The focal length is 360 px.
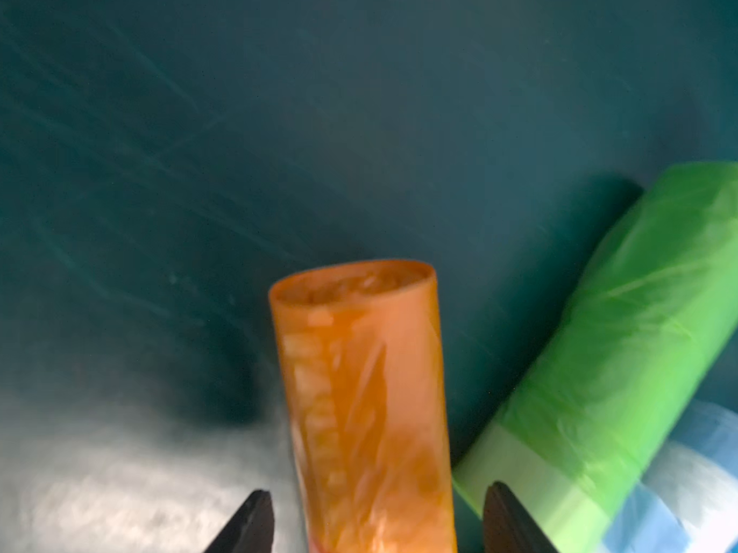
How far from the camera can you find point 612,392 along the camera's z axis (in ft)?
0.358

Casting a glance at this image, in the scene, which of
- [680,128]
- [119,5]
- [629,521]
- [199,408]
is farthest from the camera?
[680,128]

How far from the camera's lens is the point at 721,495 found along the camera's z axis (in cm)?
14.9

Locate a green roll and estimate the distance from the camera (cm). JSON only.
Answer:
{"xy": [646, 331], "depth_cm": 11.1}

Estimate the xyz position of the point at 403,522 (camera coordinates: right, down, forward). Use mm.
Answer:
(8, 50, 77)

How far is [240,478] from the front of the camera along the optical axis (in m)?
0.110

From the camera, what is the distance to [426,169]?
11.5cm

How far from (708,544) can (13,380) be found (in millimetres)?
247

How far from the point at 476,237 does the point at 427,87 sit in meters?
0.048

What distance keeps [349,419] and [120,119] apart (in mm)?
82

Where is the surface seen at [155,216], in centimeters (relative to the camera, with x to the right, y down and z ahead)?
(-5.3, -1.4, 9.1)

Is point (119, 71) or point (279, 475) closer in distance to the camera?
point (119, 71)

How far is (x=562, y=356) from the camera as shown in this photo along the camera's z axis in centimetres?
12.5

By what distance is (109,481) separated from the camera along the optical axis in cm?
9.7

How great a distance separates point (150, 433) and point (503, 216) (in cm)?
12.7

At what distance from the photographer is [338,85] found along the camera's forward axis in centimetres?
10.1

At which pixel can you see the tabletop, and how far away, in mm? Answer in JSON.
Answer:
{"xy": [145, 136], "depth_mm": 87}

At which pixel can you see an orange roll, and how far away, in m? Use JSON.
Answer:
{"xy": [367, 415], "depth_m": 0.071}

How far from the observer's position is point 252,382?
0.350 feet

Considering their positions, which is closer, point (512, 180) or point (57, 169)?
point (57, 169)
